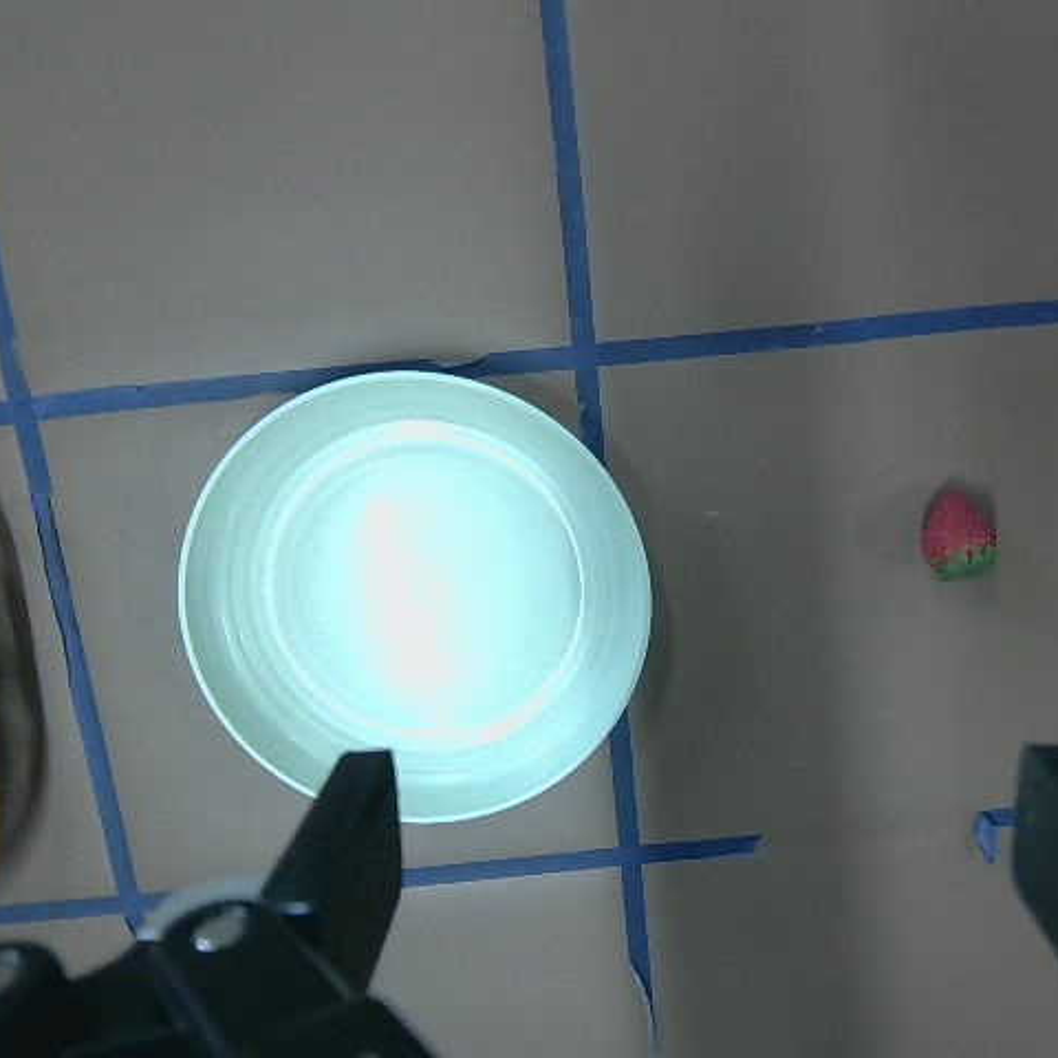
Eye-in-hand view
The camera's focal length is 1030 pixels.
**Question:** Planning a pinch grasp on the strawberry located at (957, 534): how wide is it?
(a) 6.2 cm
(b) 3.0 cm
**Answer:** b

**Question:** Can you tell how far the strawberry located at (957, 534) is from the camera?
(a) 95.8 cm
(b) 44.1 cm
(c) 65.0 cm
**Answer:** b

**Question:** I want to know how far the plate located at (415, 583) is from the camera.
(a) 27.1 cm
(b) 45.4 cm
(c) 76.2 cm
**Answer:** b

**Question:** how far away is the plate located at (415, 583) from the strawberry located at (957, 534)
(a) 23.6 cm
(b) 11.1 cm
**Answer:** a

